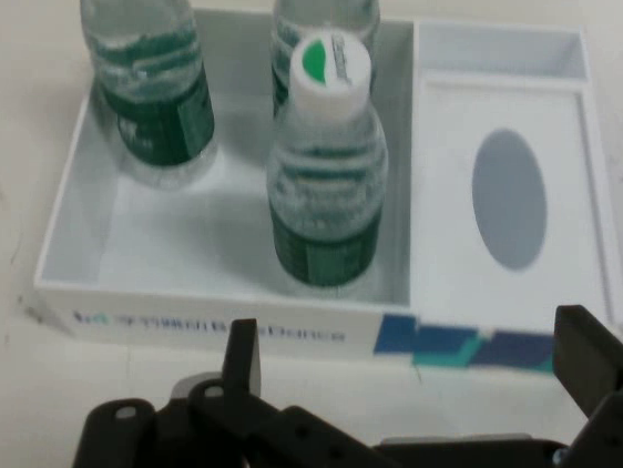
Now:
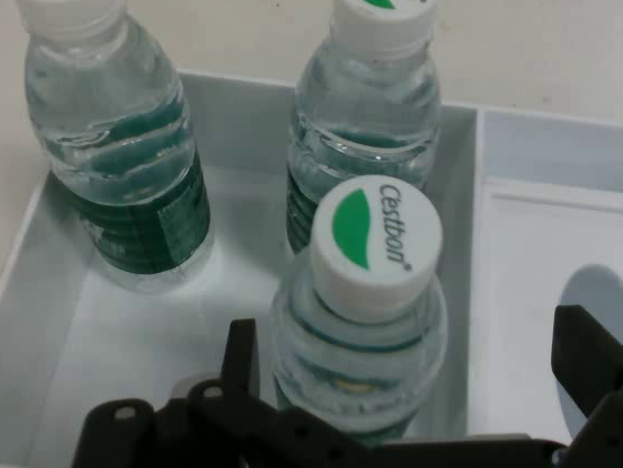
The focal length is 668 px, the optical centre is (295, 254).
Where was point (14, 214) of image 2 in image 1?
[56, 138]
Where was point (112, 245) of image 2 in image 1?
[143, 142]
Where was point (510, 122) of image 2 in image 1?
[441, 32]
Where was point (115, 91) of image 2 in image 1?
[146, 7]
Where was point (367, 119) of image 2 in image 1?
[325, 15]
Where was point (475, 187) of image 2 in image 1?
[414, 79]
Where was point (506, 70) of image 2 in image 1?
[445, 4]
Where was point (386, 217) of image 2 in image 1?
[335, 53]
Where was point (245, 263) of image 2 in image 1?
[243, 163]
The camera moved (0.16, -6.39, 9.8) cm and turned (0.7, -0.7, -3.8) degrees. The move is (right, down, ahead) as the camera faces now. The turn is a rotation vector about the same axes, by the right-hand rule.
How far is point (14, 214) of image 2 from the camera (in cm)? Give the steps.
In image 1: (56, 138)
Lens distortion: small
With the camera's turn undone = (56, 138) rotated by (-0.7, 0.7, 3.8) degrees = (74, 132)
Disparity in y = 132 - 214 = -82 px
Pixels from centre = 132 - 254 = -122 px
Depth = (focal length * move down - pixels from centre * move ahead) / disparity = (668 * (-6.39) - (-122) * 9.8) / (-82) = (-4268.52 - (-1195.6)) / (-82) = -3072.92 / (-82) = 37.5 cm
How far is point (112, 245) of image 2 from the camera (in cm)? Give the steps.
In image 1: (143, 142)
Lens distortion: small
With the camera's turn undone = (143, 142) rotated by (-0.7, 0.7, 3.8) degrees = (159, 141)
Disparity in y = 141 - 245 = -104 px
Pixels from centre = 141 - 254 = -113 px
Depth = (focal length * move down - pixels from centre * move ahead) / disparity = (668 * (-6.39) - (-113) * 9.8) / (-104) = (-4268.52 - (-1107.4)) / (-104) = -3161.12 / (-104) = 30.4 cm
